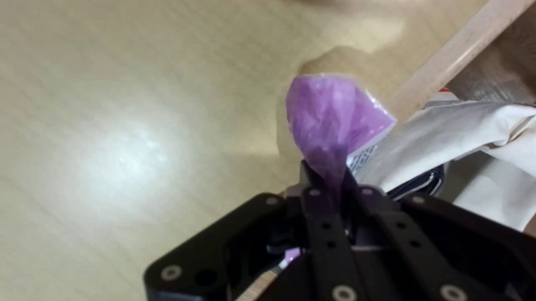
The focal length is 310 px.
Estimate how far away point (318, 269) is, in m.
0.077
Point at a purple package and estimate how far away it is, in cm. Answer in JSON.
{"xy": [324, 110], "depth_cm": 14.4}
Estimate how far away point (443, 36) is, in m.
0.164
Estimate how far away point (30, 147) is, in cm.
18.6
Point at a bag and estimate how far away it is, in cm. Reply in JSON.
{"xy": [456, 127], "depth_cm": 28.4}
